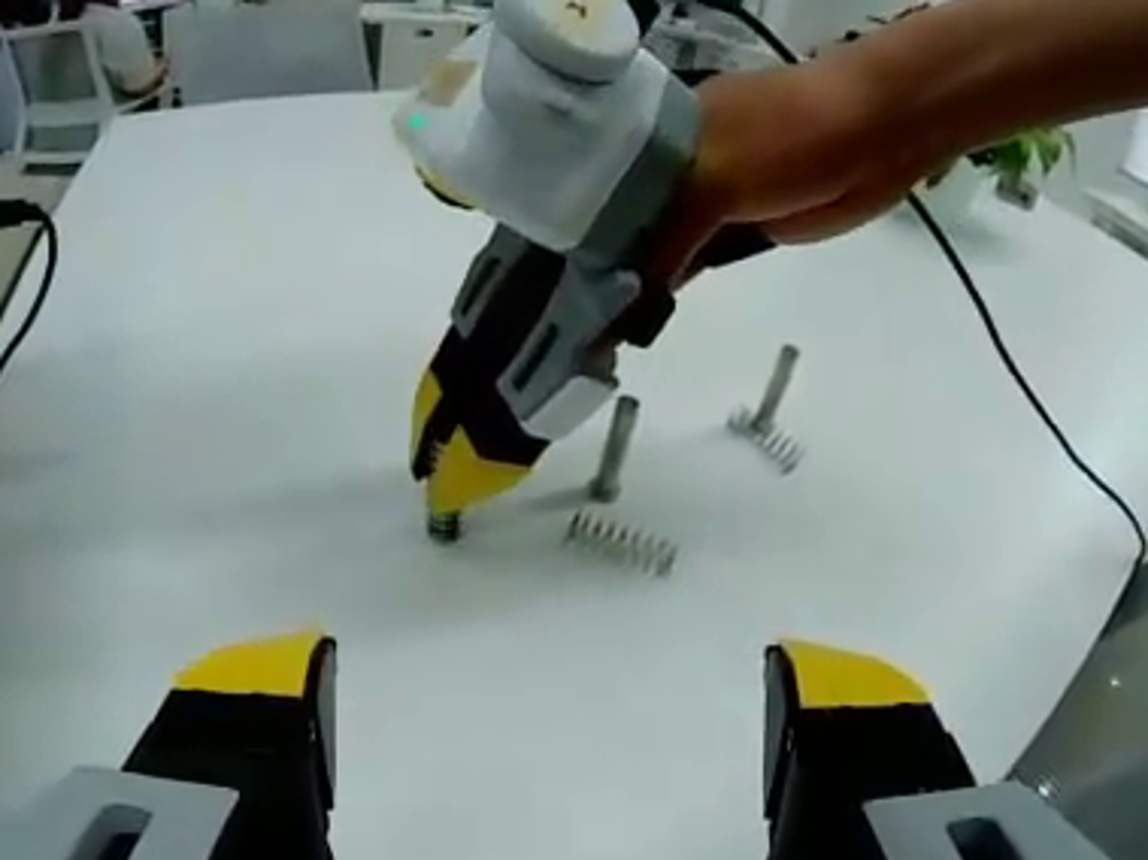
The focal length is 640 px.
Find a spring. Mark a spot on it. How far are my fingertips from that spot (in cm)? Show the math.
Where the fingertips would meet: at (579, 656), depth ≈ 11.6 cm
Spring: at (643, 552), depth ≈ 29.1 cm
Ahead = object depth - fingertip depth = 29.1 - 11.6 = 17.5 cm
Right of the fingertips ≈ 3.5 cm
Down from the fingertips ≈ 3.4 cm
Total distance = sqrt(ahead^2 + right^2 + down^2) = sqrt(17.5^2 + 3.5^2 + 3.4^2) = 18.2 cm
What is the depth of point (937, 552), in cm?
30.7
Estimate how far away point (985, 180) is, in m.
0.836
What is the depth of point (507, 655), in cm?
23.5
